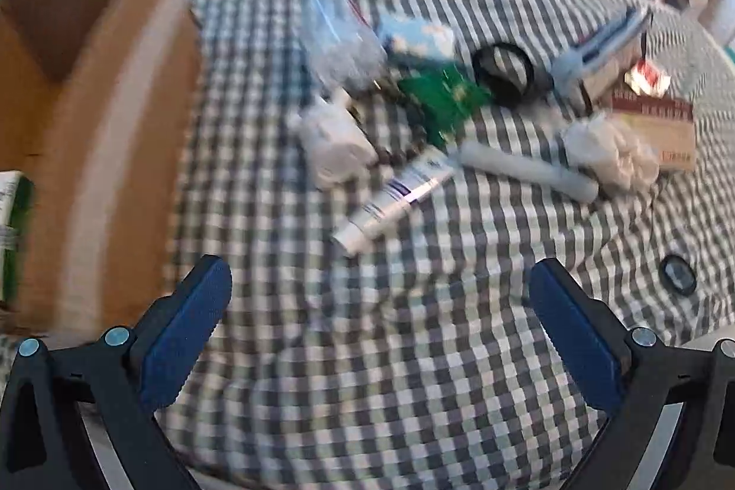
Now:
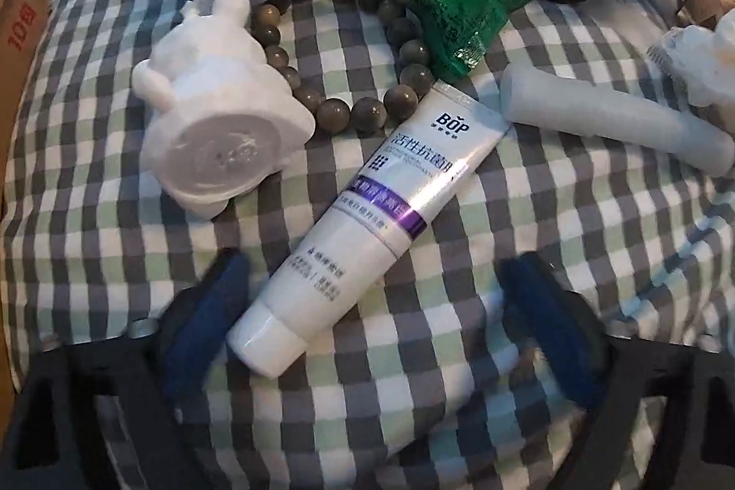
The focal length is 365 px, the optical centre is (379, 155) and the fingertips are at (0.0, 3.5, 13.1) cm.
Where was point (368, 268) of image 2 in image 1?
[394, 214]
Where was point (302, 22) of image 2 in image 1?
[368, 108]
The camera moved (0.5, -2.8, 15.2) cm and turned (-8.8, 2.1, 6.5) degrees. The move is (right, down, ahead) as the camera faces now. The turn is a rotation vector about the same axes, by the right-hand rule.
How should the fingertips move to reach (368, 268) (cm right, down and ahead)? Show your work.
Match in image 1: (394, 214)
Lens distortion: small
With the camera's turn undone = (394, 214) rotated by (8.8, -2.1, -6.5) degrees = (384, 156)
Disparity in y = 156 - 268 = -112 px
Pixels from centre = 156 - 155 = 1 px
Depth = (focal length × move down - pixels from centre × move ahead) / disparity = (365 × (-2.8) - 1 × 15.2) / (-112) = (-1022 - 15.2) / (-112) = -1037.2 / (-112) = 9.3 cm
Right of the camera = (x - centre x) × depth / focal length = (368 - 379) × 9.3 / 365 = -0.3 cm
Down from the camera = (y - centre y) × depth / focal length = (268 - 155) × 9.3 / 365 = 2.9 cm
Offset = (right, down, depth) - fingertips = (-0.3, 2.9, 9.3) - (0.0, 3.5, 13.1) = (-0.3, -0.6, -3.8) cm
Between the fingers? maybe
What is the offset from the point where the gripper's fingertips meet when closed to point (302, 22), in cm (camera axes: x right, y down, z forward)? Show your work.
Match in image 1: (368, 108)
Lens distortion: too large to triangulate
Depth by eye ≈ 13.6 cm
Right of the camera ≈ -3.1 cm
Down from the camera ≈ -5.3 cm
Offset = (right, down, depth) - fingertips = (-3.1, -5.3, 13.6) - (0.0, 3.5, 13.1) = (-3.1, -8.8, 0.5) cm
Between the fingers? no
